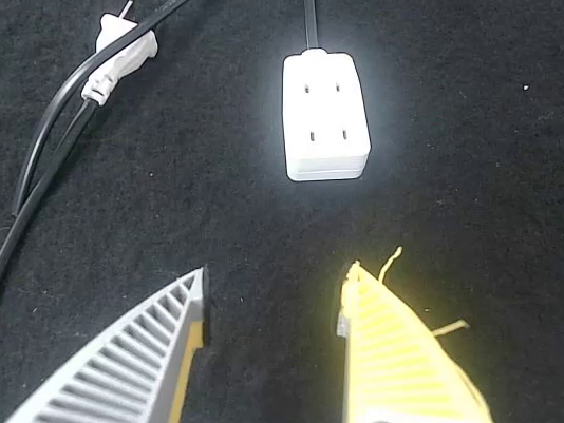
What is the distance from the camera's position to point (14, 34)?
212mm

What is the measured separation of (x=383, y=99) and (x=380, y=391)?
0.477 ft

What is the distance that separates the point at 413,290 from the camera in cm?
17.6

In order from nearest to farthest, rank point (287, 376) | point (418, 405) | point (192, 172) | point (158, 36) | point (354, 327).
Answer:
1. point (418, 405)
2. point (354, 327)
3. point (287, 376)
4. point (192, 172)
5. point (158, 36)

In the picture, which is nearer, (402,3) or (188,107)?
(188,107)

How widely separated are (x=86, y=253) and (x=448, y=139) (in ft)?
0.495

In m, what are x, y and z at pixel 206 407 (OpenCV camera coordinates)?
(-0.025, 0.064, 0.155)

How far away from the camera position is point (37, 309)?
0.542 feet

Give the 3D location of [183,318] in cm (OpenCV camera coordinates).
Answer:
(-2.3, 2.5, 10.9)

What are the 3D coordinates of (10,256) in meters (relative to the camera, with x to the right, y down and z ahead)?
(-0.100, 0.017, 0.171)

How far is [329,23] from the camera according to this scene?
0.744ft

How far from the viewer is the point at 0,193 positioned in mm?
181

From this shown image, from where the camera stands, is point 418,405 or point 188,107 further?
point 188,107

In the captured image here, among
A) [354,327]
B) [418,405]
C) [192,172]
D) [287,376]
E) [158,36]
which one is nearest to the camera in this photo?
[418,405]

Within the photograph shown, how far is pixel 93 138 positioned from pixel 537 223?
18.0cm

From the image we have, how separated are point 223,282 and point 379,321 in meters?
0.072

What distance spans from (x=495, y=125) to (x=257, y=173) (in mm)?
103

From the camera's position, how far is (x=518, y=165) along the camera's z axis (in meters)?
0.204

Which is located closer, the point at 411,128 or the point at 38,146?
the point at 38,146

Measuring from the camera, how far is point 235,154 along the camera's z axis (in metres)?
0.194

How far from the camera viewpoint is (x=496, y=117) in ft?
0.688

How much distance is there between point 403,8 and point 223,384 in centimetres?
18.8

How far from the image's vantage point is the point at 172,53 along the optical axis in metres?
0.214
